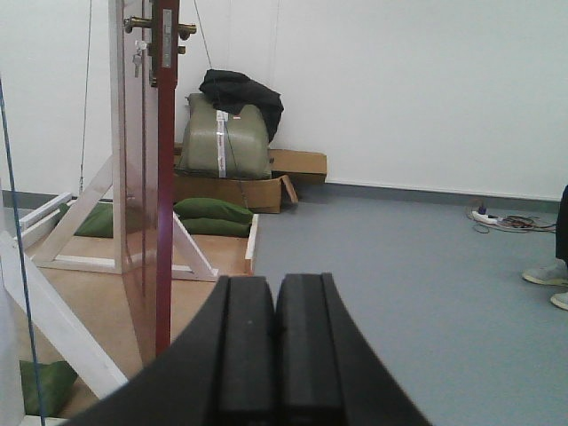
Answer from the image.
[INFO] measured depth of the brass lever handle at (185, 29): 1.05m
[INFO] the cardboard box at (267, 190) distance from lens: 2.99m
[INFO] nearer to lens (the brown door at (153, 223) / point (237, 131)): The brown door at (153, 223)
[INFO] point (467, 255) depth (from camera): 2.65m
